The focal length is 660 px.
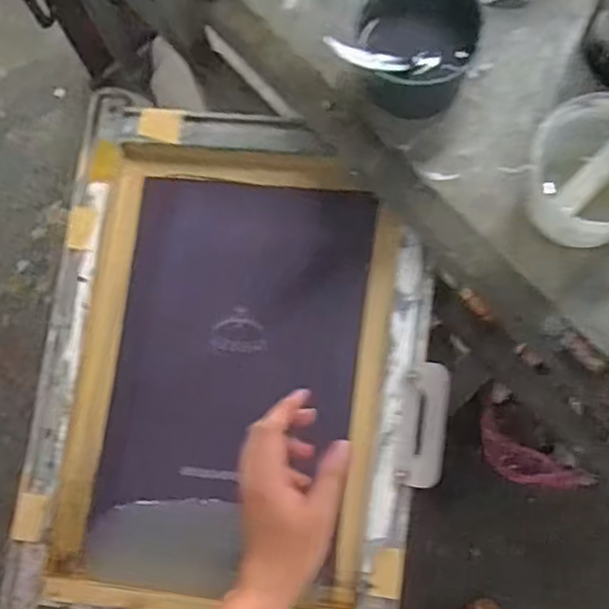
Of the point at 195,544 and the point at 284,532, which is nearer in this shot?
the point at 284,532

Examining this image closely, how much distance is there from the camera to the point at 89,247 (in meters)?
0.737

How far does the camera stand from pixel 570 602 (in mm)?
1198

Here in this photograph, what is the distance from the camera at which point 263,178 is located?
72.3 centimetres

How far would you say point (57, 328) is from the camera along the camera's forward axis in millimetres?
725

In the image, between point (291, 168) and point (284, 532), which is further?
point (291, 168)

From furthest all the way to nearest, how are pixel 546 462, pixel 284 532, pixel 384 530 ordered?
pixel 546 462 → pixel 384 530 → pixel 284 532

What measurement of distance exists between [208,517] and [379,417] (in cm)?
21.0

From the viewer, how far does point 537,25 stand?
0.620 metres

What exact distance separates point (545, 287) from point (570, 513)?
0.852 m

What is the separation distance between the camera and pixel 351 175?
693 mm

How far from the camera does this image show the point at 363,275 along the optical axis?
692 mm

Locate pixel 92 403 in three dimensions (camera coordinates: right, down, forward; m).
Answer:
(-0.225, 0.108, 0.719)

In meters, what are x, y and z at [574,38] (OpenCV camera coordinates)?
(0.251, -0.246, 0.613)

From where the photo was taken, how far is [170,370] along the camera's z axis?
72.2cm

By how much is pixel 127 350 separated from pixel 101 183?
0.181m

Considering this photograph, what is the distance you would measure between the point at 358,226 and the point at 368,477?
0.857 feet

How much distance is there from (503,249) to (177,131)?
15.35 inches

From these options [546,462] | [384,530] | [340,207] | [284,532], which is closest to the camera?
[284,532]

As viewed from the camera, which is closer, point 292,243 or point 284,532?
point 284,532

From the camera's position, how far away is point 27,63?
1581 millimetres

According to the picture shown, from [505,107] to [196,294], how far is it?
1.199 feet

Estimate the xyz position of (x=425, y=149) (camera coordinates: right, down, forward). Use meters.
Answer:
(0.110, -0.139, 0.599)
